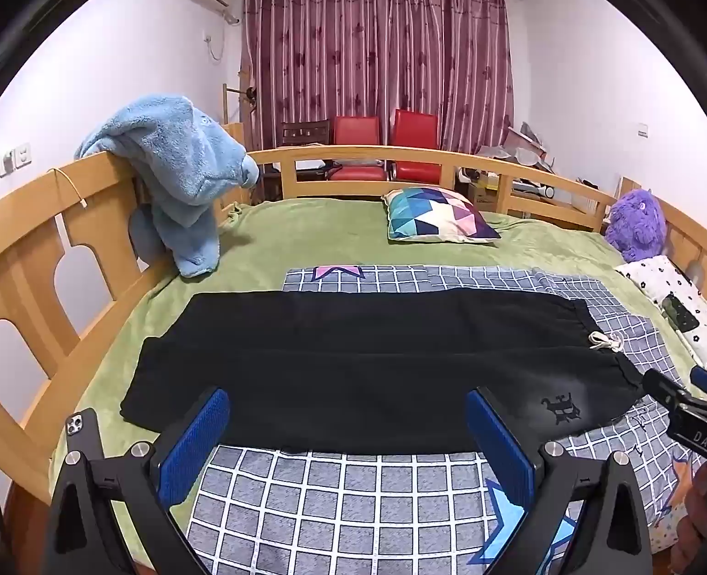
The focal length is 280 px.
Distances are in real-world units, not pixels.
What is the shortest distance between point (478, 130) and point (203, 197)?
240.1 centimetres

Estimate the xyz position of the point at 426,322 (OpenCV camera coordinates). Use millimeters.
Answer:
(133, 63, 504)

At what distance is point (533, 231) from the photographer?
0.982 meters

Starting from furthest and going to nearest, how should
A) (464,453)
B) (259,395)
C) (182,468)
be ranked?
(259,395) → (464,453) → (182,468)

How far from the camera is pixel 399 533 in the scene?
21.1 centimetres

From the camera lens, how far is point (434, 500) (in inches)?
9.54

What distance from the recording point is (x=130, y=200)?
0.501m

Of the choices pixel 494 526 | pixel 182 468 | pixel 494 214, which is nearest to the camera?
pixel 182 468

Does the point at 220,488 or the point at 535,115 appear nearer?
the point at 220,488

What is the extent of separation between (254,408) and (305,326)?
18.8 cm

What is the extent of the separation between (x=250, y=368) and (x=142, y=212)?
54.0 centimetres

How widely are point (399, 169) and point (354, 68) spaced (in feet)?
3.489

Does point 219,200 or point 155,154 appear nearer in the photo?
point 155,154

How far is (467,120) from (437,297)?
2.245 m

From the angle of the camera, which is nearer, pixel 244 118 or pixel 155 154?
pixel 155 154

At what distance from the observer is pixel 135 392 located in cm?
31.6

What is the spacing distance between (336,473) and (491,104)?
2.777 m

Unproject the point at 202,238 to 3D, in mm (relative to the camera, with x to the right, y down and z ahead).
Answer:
(-401, -137, 675)

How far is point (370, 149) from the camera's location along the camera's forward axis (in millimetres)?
1008

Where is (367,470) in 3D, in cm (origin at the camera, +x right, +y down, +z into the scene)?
(1.7, 21.2, 28.1)

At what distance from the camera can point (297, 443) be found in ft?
0.995

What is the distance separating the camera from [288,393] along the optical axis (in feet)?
1.180

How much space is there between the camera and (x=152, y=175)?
49.3 centimetres
